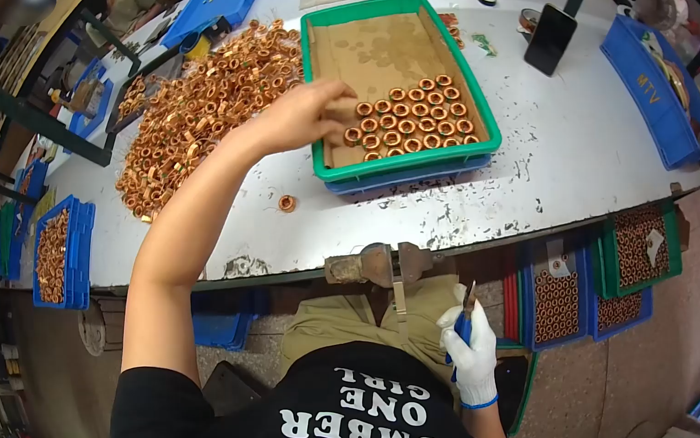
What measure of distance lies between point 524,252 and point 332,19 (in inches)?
35.33

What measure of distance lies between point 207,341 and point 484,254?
112.4 cm

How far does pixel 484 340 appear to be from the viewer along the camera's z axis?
304 millimetres

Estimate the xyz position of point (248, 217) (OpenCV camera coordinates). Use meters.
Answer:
(-0.178, -0.003, 0.473)

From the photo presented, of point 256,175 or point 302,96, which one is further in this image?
point 256,175

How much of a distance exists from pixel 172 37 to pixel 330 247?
3.185ft

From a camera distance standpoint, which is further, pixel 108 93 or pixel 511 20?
pixel 108 93

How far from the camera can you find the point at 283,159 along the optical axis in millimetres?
493

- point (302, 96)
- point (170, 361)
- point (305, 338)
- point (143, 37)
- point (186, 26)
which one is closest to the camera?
point (170, 361)

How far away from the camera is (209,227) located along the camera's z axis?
0.27 metres

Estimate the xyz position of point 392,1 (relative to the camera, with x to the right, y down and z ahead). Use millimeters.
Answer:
(84, -426, 428)

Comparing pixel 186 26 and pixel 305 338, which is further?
pixel 186 26

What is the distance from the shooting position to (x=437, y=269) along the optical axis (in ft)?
2.03

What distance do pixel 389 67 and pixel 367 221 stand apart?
0.26 meters

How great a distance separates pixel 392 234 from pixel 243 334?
0.80m

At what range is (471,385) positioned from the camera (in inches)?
11.30

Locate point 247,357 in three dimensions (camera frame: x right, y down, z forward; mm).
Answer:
(-480, 645, 1145)

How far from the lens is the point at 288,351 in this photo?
0.57 metres

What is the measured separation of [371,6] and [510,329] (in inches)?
44.12

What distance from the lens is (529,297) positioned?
753mm

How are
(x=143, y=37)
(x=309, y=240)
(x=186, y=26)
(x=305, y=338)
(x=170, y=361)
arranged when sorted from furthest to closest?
(x=143, y=37), (x=186, y=26), (x=305, y=338), (x=309, y=240), (x=170, y=361)

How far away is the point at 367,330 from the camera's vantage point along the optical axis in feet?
1.83

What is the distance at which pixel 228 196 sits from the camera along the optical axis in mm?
281
